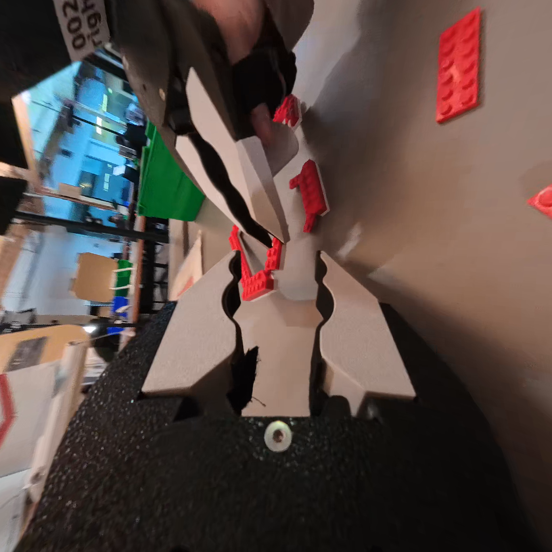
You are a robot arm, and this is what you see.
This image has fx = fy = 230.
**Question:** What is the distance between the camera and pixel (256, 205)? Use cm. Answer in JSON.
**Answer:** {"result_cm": 14.1}

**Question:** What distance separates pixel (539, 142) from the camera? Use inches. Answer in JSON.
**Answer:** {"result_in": 3.5}

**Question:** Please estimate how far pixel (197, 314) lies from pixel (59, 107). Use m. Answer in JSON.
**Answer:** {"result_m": 7.428}

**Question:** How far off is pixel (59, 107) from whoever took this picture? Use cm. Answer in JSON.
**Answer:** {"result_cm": 483.2}

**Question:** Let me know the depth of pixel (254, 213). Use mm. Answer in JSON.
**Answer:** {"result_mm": 144}

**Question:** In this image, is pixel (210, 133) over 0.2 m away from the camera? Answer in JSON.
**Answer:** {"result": false}

